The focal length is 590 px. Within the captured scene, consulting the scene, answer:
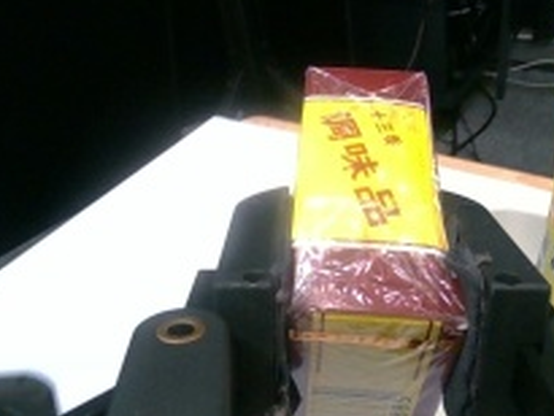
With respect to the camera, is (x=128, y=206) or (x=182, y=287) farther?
(x=128, y=206)

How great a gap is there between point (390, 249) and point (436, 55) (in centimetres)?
157.9

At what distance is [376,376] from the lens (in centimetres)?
8.6

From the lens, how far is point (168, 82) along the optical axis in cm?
144.8

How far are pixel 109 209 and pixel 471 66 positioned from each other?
1.505 metres

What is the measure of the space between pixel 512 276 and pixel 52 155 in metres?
1.220

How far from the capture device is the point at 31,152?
1.146 metres

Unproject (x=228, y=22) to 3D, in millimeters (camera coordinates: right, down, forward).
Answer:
(-123, -474, 1513)

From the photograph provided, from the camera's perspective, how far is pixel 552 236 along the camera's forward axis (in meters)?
0.239

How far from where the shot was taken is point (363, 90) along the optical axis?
0.128 metres

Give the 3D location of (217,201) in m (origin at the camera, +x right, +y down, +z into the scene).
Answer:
(-0.052, -0.006, 0.519)

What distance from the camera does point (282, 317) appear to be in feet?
0.260

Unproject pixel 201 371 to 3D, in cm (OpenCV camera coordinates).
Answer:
(-0.8, 1.8, 6.5)

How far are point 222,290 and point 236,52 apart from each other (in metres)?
1.535

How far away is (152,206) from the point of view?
52.6 centimetres

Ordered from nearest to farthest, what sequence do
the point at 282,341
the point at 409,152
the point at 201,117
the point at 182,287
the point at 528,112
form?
the point at 282,341, the point at 409,152, the point at 182,287, the point at 201,117, the point at 528,112

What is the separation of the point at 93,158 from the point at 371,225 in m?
1.272

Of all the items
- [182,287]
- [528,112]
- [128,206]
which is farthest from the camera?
[528,112]

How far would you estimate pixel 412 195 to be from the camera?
0.095m

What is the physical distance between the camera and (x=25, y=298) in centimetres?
45.2

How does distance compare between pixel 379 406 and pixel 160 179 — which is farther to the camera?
pixel 160 179

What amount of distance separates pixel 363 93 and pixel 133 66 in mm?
1302

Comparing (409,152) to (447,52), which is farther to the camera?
(447,52)
